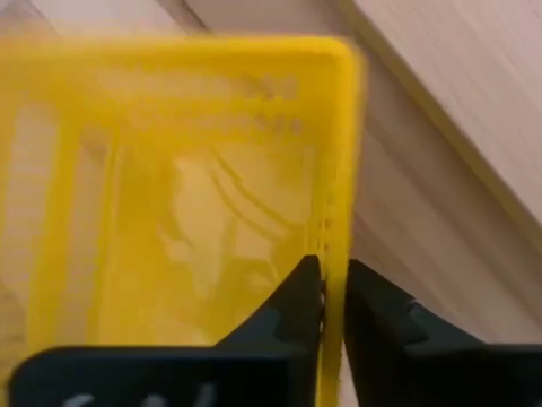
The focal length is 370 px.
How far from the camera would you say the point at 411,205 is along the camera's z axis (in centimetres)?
14.5

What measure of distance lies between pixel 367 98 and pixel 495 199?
66 millimetres

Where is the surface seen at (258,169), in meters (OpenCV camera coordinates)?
(-0.005, -0.014, 0.155)

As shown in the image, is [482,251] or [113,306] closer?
[482,251]

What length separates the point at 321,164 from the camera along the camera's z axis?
0.484 ft

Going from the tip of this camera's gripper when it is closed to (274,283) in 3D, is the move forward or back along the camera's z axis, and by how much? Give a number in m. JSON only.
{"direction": "forward", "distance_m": 0.043}

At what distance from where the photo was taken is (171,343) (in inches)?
6.23

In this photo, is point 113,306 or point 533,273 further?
point 113,306

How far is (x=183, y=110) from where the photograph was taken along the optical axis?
0.500 ft

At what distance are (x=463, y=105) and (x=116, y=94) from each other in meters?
0.14

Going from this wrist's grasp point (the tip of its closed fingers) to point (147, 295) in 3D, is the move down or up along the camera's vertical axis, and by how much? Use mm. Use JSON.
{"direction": "down", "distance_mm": 21}

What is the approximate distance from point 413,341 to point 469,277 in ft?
0.32

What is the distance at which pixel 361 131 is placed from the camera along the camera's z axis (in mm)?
150

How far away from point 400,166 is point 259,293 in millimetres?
78

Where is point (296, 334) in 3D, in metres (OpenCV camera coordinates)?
(0.004, 0.022, 0.061)

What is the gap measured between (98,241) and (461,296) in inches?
6.12

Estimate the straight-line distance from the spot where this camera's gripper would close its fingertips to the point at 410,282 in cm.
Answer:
5.3

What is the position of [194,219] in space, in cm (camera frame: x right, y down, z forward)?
(-3.2, 0.7, 16.0)

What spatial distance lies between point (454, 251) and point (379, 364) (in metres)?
0.09

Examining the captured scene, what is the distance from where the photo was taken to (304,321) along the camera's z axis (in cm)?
6.5

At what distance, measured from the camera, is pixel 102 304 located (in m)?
0.17

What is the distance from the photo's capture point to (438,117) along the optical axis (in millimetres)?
144

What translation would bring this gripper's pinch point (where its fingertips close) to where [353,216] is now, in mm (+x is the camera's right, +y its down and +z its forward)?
(16, -14, 40)

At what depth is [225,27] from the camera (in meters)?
0.17

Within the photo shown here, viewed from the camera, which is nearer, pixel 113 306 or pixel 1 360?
pixel 1 360
